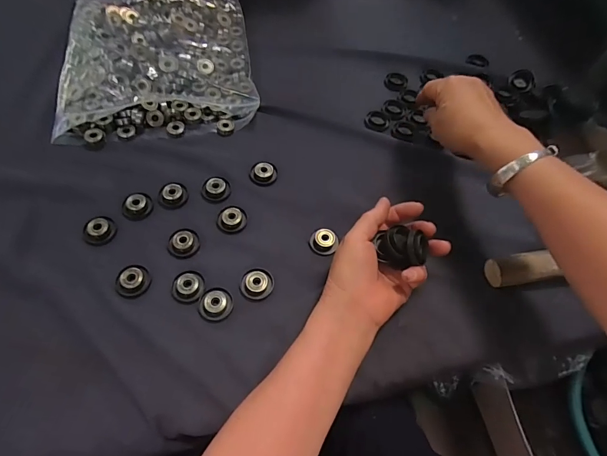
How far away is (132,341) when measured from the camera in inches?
13.23

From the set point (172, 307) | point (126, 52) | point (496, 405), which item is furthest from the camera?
point (496, 405)

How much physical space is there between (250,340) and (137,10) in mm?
508

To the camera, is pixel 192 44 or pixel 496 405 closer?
pixel 192 44

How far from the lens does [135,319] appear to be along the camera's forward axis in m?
0.35

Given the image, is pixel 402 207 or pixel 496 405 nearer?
pixel 402 207

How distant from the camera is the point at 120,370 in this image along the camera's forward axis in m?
0.32

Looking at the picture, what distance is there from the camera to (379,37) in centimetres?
67.6

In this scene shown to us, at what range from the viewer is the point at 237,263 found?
39.3 cm

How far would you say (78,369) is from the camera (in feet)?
1.02

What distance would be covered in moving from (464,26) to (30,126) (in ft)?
2.26

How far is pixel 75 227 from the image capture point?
0.40 meters

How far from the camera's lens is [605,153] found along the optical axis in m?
0.45

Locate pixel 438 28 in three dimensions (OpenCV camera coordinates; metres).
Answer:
(0.235, -0.347, 0.668)

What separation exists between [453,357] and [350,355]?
115mm

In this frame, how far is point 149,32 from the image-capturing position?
53.5 centimetres

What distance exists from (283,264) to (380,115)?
0.853 feet

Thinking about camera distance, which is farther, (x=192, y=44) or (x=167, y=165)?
(x=192, y=44)

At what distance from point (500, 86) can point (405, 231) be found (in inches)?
13.82

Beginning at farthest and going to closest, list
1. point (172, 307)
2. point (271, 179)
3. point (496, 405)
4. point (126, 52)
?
point (496, 405) → point (126, 52) → point (271, 179) → point (172, 307)

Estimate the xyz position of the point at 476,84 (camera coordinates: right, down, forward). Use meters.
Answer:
(0.173, -0.144, 0.384)

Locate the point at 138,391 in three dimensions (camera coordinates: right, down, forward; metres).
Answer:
(-0.141, 0.139, 0.315)

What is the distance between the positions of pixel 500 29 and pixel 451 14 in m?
0.09
